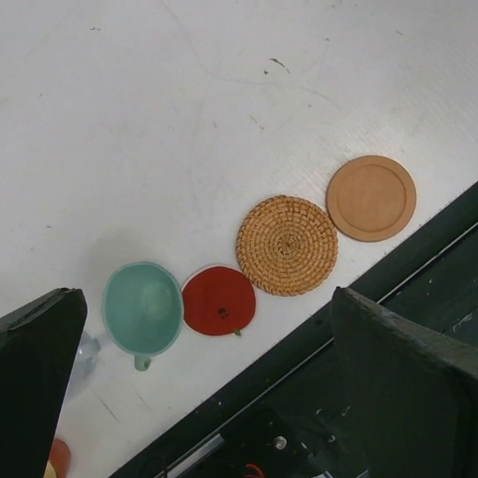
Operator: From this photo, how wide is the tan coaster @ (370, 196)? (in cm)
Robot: 9.2 centimetres
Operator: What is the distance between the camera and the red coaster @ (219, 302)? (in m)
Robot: 0.484 metres
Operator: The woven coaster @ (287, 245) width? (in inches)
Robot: 4.2 inches
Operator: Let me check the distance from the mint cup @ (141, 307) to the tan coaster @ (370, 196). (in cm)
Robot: 27.7 centimetres
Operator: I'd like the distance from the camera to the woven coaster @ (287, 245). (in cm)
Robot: 46.7 centimetres
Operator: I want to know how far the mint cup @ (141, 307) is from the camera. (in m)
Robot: 0.491 metres
